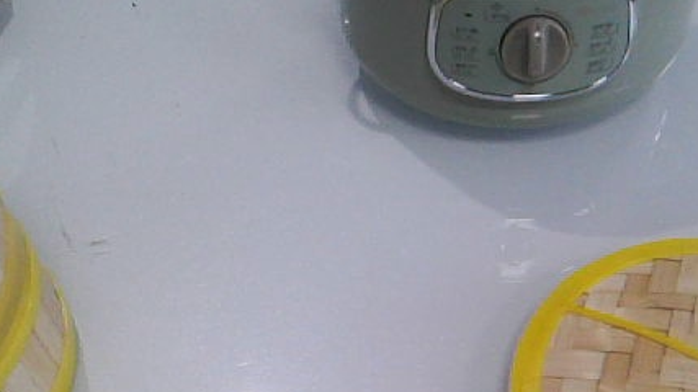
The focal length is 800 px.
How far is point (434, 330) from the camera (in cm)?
45.2
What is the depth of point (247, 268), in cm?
48.5
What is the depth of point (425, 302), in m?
0.465
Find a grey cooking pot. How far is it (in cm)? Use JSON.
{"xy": [512, 23], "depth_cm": 46.0}
